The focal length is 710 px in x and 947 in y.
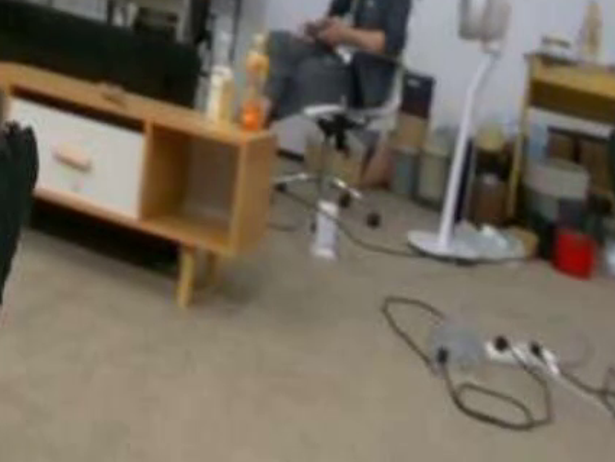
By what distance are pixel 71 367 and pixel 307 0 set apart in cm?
325.8

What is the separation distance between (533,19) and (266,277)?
259.5 centimetres

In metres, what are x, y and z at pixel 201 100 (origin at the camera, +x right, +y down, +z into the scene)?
(-0.319, -0.305, 2.113)

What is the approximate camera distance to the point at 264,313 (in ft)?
6.560

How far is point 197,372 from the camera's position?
5.230 ft

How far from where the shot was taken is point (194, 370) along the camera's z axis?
1.605 meters

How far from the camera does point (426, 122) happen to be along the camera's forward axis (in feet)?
12.793

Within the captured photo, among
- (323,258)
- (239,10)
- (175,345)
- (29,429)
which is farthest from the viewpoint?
(239,10)

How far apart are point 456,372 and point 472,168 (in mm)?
1661

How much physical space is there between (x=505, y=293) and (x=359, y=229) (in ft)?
2.331

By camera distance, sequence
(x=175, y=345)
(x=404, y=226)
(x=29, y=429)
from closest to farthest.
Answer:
1. (x=29, y=429)
2. (x=175, y=345)
3. (x=404, y=226)

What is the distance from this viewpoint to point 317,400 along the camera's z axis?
5.303ft

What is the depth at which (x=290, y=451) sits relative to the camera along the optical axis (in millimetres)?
1395

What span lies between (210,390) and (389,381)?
1.578 feet

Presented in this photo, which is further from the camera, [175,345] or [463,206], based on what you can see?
[463,206]

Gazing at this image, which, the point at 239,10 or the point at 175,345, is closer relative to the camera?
the point at 175,345

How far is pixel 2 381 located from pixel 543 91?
9.543 ft

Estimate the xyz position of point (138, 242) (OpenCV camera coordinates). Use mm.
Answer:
(-558, 23, 2312)

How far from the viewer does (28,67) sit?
2.111m

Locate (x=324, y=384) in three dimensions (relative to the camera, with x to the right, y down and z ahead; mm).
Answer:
(44, 268, 1700)

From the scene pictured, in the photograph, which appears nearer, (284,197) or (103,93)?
(103,93)

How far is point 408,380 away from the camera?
182.6 centimetres

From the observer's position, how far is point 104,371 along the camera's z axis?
1.496 meters
